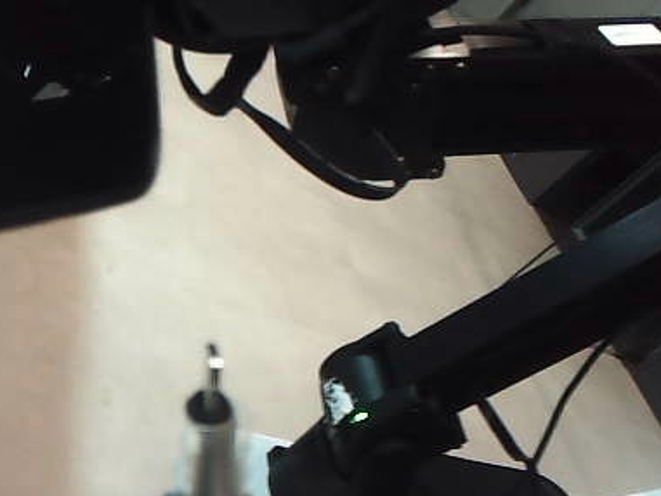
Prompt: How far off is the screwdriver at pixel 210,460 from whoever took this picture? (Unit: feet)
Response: 0.3 ft

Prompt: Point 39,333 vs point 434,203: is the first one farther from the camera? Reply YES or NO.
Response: NO

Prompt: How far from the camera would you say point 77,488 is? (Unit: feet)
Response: 4.5 ft

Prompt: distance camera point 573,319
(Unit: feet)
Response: 1.4 ft

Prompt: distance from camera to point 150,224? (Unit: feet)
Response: 6.4 ft

